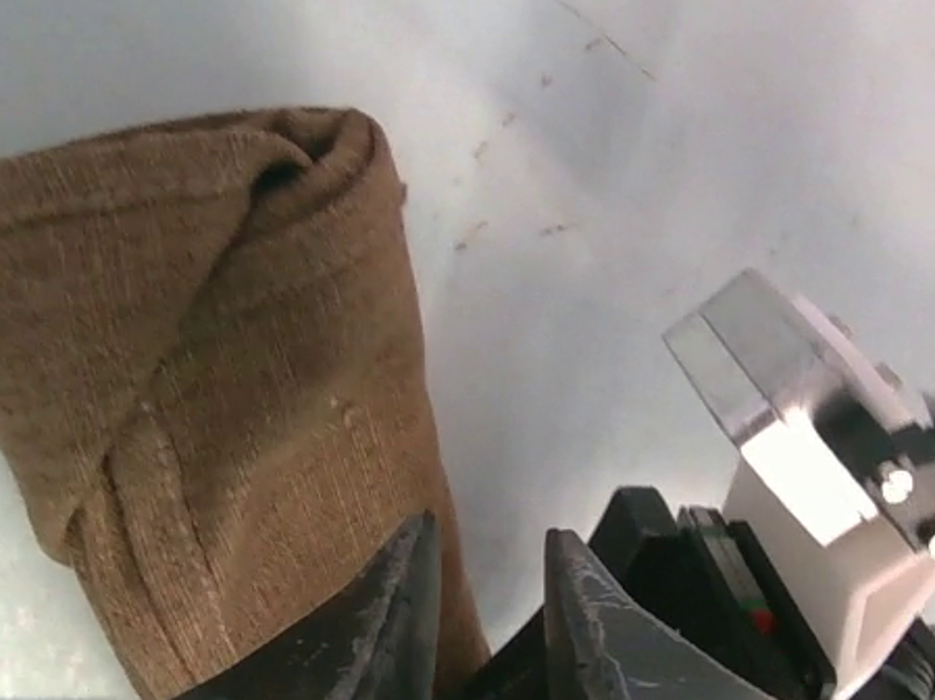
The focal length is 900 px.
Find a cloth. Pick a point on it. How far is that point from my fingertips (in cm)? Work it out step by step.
Where the fingertips would meet: pixel (486, 544), depth ≈ 14.9 cm
Cloth: pixel (157, 271), depth ≈ 13.4 cm
Forward = object depth − fingertip depth = 13.4 − 14.9 = -1.5 cm
Right of the fingertips ≈ -4.9 cm
Down from the fingertips ≈ -4.3 cm
Total distance = √(forward² + right² + down²) = √((-1.5)² + (-4.9)² + (-4.3)²) = 6.7 cm
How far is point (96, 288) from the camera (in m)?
0.13
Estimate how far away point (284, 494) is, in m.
0.17
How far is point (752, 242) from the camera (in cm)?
31.2
